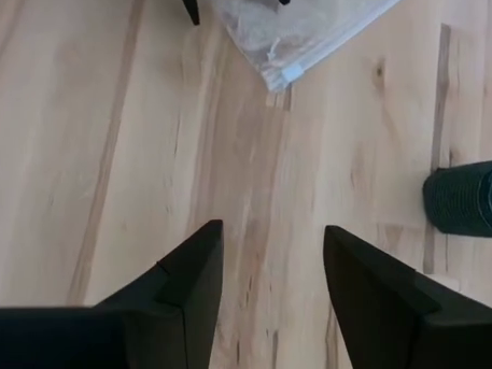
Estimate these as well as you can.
How far sideways must you move the gripper to be aligned with the dark green roll in cm? Answer in a sentence.
With respect to the gripper tips, the lateral displacement of the dark green roll is 13.5 centimetres right.
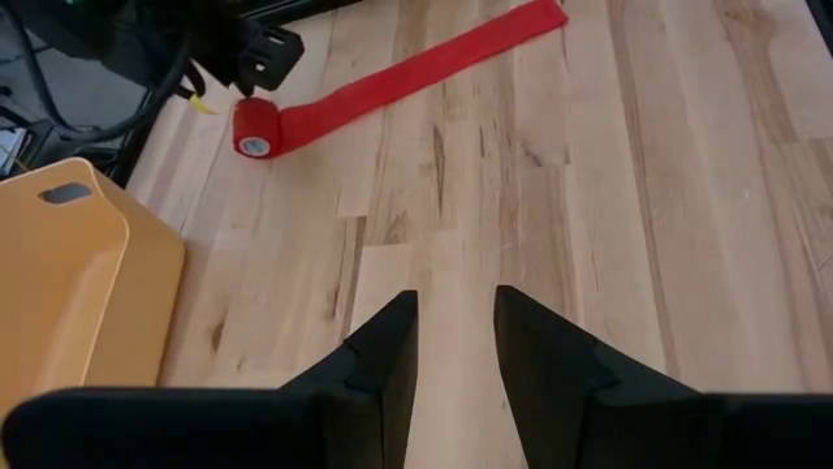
How far sideways must you move the gripper to be aligned with the red bandage roll at [255, 128] in cm? Answer in a sentence.
With respect to the gripper tips, the lateral displacement of the red bandage roll at [255, 128] is 18.6 centimetres left.
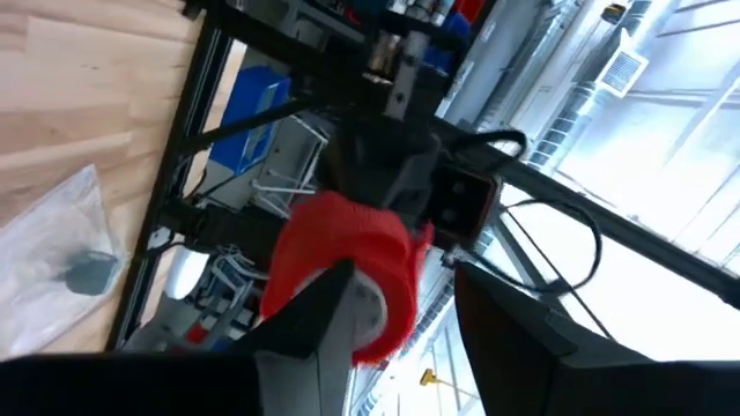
How far sideways must you move the gripper to be aligned with the red roll at [335, 230] in cm? Answer in a sentence.
With respect to the gripper tips, the lateral displacement of the red roll at [335, 230] is 2.2 centimetres left.
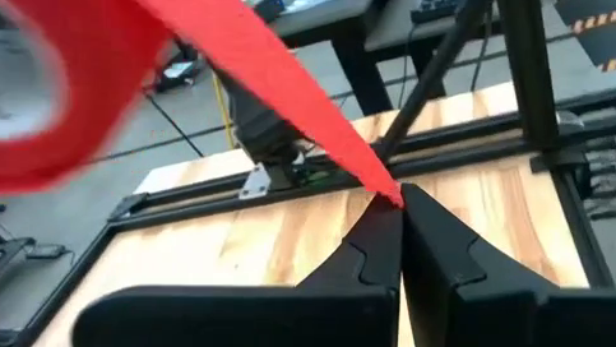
How far sideways must you move the gripper to be aligned with the roll at [68, 9] in cm? Answer in a sentence.
With respect to the gripper tips, the lateral displacement of the roll at [68, 9] is 5.3 centimetres left.
